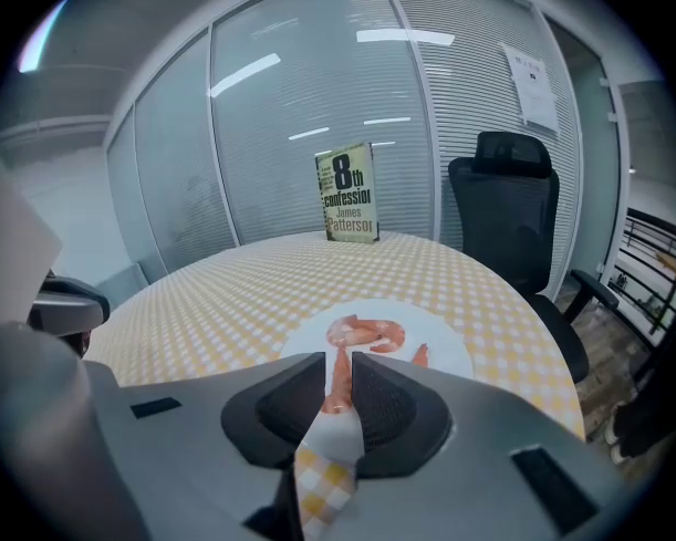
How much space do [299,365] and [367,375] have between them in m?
0.038

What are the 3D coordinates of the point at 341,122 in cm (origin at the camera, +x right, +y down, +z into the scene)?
(1.7, -63.6, 58.1)

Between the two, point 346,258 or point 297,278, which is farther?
point 346,258

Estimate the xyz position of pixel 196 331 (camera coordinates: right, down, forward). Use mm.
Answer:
(-198, 85, 184)

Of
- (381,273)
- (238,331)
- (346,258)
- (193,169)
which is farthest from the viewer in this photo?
(193,169)

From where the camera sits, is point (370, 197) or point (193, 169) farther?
point (193, 169)

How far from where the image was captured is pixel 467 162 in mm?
507

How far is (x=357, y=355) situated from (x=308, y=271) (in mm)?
237

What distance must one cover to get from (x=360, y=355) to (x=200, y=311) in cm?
28.1

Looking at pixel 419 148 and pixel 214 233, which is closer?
pixel 419 148

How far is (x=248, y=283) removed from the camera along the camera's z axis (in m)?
0.307

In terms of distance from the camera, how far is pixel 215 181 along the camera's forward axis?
0.774 m

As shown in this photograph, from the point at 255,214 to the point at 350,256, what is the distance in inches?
28.28

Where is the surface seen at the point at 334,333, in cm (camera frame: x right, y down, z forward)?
(-0.3, 6.0, 15.4)

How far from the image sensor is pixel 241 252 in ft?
1.889

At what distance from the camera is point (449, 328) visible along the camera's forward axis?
0.135 metres

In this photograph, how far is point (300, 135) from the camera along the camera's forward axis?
627 mm

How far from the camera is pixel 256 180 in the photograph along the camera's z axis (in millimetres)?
747

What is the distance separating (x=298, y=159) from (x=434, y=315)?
2.668 ft

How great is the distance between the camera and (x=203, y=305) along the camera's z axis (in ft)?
0.814

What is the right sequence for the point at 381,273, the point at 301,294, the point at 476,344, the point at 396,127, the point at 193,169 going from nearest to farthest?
the point at 476,344 < the point at 301,294 < the point at 381,273 < the point at 396,127 < the point at 193,169

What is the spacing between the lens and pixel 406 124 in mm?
543

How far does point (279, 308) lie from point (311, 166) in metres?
0.702
